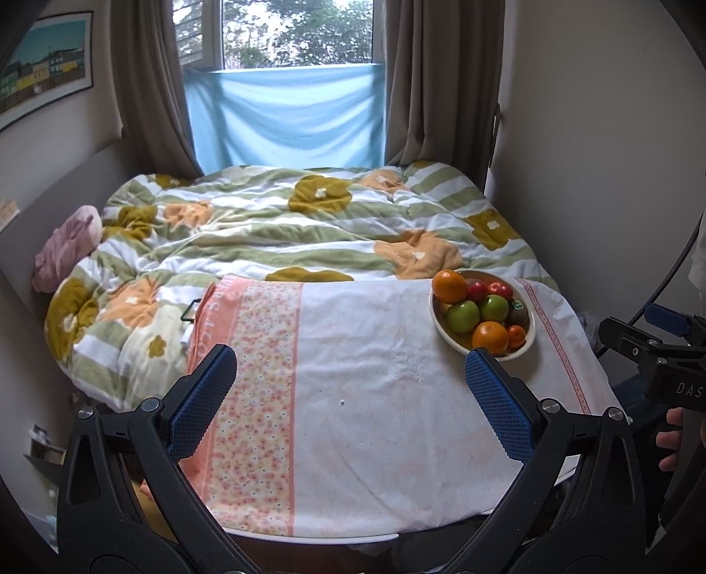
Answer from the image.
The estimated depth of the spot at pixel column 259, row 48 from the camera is 104.8 centimeters.
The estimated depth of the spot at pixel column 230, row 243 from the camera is 86.7 centimeters.
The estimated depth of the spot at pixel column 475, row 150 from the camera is 130.8 centimeters.
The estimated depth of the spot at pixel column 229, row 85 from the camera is 114.6 centimeters.
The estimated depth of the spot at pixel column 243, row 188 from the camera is 114.9 centimeters.
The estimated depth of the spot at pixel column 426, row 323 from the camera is 42.6 centimeters.
